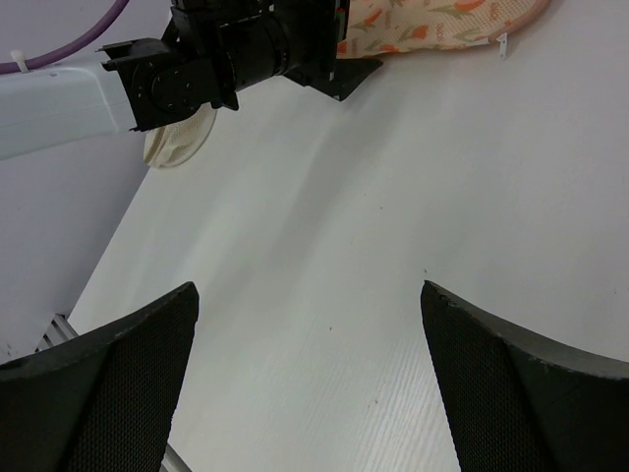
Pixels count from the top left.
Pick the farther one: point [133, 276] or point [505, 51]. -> point [133, 276]
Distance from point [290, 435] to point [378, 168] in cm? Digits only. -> 29.2
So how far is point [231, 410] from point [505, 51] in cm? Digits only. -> 48.0
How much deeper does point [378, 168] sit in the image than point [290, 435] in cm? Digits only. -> 6.4
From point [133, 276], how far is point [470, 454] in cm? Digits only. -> 63.8
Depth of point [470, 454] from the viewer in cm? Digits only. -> 10.4
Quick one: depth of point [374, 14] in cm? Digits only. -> 47.3
